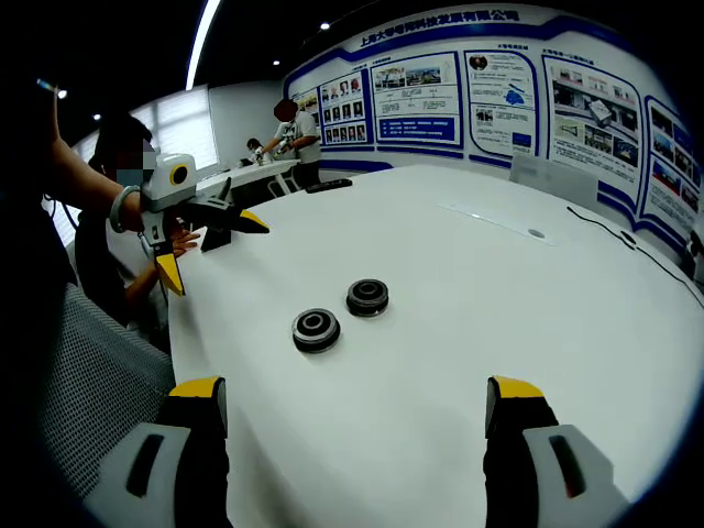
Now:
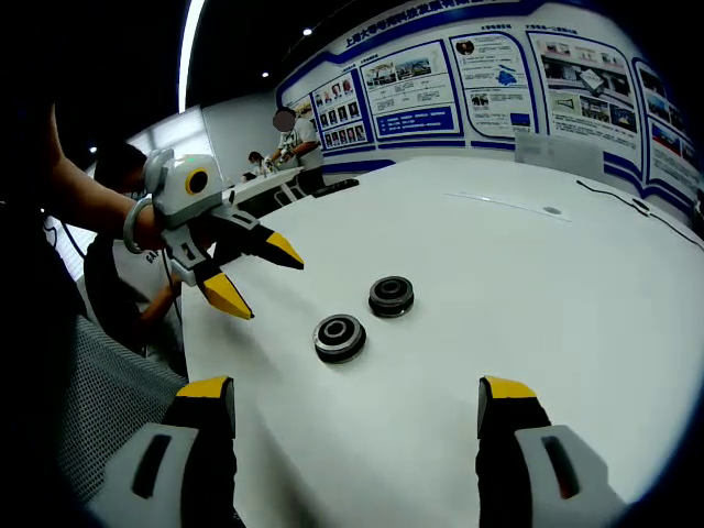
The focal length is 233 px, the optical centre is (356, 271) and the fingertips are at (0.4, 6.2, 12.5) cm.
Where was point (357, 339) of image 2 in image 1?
[332, 333]
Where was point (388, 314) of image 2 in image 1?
[363, 313]
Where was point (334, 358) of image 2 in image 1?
[310, 347]
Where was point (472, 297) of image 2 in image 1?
[445, 306]
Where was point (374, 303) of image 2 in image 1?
[351, 301]
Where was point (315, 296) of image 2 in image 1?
[296, 289]
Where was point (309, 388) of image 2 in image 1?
[285, 374]
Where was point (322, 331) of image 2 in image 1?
[301, 322]
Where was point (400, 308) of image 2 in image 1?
[375, 309]
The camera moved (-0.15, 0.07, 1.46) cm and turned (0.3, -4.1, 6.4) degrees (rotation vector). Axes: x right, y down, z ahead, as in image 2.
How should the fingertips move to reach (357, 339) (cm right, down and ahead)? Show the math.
Match in image 1: (332, 333)
Lens distortion: small
Without the rotation = (332, 333) rotated by (-0.3, 4.1, -6.4) degrees = (356, 335)
Parallax in y = 335 - 339 = -4 px, too small to triangulate
Depth by eye ≈ 18.1 cm
Right of the camera ≈ 0.1 cm
Down from the camera ≈ 5.5 cm
Offset = (right, down, depth) - fingertips = (0.1, 5.5, 18.1) - (0.4, 6.2, 12.5) = (-0.3, -0.7, 5.6) cm
Would closing now pinch that exact spot? no
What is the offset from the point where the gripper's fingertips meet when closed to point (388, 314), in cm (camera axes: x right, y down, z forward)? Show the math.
Match in image 1: (363, 313)
Lens distortion: small
Without the rotation = (363, 313) rotated by (-0.3, 4.1, -6.4) degrees = (384, 313)
Parallax in x = 384 - 388 = -4 px, too small to triangulate
Depth by eye ≈ 21.1 cm
Right of the camera = (x - centre x) · depth / focal length = (388 - 356) · 21.1 / 233 = 2.9 cm
Down from the camera = (y - centre y) · depth / focal length = (314 - 271) · 21.1 / 233 = 3.9 cm
Offset = (right, down, depth) - fingertips = (2.9, 3.9, 21.1) - (0.4, 6.2, 12.5) = (2.5, -2.3, 8.6) cm
Would closing now pinch that exact spot? no
